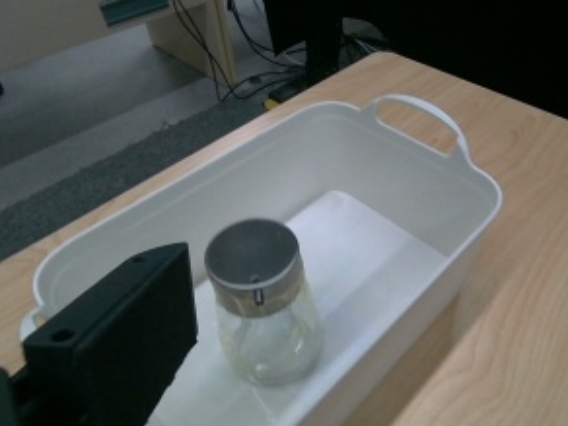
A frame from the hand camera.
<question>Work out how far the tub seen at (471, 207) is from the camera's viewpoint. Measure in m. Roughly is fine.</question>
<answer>about 0.31 metres</answer>
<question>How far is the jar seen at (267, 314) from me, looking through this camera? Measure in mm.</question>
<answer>about 228 millimetres</answer>
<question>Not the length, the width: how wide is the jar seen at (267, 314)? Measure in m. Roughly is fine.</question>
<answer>about 0.05 metres</answer>
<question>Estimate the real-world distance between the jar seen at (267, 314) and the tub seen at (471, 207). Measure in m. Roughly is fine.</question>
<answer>about 0.17 metres</answer>
